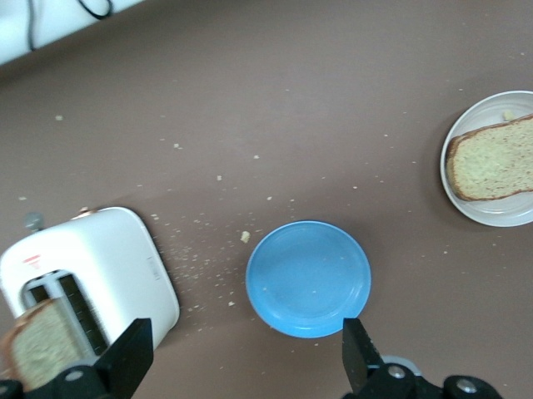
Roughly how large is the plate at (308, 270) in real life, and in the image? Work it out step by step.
Real size ≈ 20.0 cm
Opposite edges: (246, 279), (371, 279)
Size in the image = 371 − 246 = 125 px
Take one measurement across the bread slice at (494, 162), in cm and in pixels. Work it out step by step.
Real size ≈ 10.8 cm
Opposite edges: (485, 127), (503, 197)
Size in the image = √((503 − 485)² + (197 − 127)²) = 72 px
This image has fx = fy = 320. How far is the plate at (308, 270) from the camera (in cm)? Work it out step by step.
Depth = focal length × real size / size in the image = 320 × 20.0 / 125 = 51.2 cm
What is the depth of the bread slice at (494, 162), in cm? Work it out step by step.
Depth = focal length × real size / size in the image = 320 × 10.8 / 72 = 48.0 cm
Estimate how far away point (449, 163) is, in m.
0.476
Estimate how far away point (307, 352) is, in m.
0.559
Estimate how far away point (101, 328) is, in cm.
40.0
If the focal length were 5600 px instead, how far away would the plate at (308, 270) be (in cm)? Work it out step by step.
Depth = focal length × real size / size in the image = 5600 × 20.0 / 125 = 896.0 cm
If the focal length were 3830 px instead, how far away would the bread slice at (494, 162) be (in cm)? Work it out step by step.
Depth = focal length × real size / size in the image = 3830 × 10.8 / 72 = 574.5 cm
